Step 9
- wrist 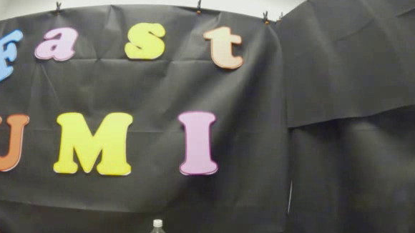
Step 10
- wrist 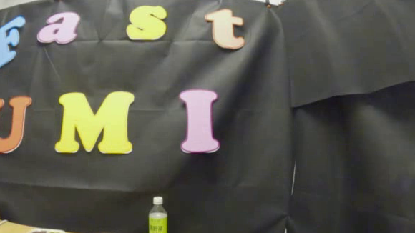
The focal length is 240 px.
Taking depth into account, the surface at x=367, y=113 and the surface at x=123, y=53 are 39.8 in apart.
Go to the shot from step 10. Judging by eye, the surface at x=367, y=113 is 24.7 in from the camera.
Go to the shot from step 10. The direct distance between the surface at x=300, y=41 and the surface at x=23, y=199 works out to 59.9 in.
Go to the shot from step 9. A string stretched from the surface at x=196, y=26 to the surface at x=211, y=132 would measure 25.7 in.
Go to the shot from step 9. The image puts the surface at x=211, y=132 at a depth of 38.1 in.
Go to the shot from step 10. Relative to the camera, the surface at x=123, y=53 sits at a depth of 38.0 in.
